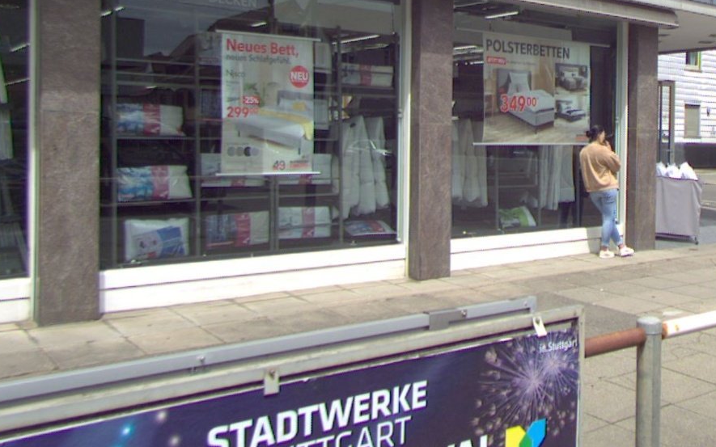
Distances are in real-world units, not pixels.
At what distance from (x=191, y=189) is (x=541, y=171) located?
14.6 feet

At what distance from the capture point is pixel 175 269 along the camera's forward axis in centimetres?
678

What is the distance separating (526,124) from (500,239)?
1.30m

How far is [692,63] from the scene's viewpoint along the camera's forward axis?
3232cm

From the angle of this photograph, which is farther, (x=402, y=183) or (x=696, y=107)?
(x=696, y=107)

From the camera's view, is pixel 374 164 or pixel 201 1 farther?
pixel 374 164

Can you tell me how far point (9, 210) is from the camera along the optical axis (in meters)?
6.46

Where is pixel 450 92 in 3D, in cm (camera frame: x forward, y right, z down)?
(896, 104, -142)

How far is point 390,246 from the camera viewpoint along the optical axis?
25.6 ft

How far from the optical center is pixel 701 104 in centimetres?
3279

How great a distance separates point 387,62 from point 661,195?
426 centimetres

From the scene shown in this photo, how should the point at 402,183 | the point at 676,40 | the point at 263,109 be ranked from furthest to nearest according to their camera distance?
the point at 676,40
the point at 402,183
the point at 263,109

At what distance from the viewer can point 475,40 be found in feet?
30.6

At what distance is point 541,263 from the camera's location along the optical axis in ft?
27.8

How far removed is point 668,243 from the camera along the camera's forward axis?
32.2 feet

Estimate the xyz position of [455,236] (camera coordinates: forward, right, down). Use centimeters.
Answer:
(826, 102, 13)

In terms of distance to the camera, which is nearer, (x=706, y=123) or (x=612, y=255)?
(x=612, y=255)

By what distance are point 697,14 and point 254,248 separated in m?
6.41

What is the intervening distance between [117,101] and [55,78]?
138 cm

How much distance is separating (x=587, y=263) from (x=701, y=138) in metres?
27.5

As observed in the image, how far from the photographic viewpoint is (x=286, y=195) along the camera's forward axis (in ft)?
26.6

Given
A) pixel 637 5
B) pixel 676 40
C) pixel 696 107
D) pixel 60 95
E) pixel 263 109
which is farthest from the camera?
pixel 696 107

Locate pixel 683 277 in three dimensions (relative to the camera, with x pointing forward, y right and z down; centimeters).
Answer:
(772, 324, 54)
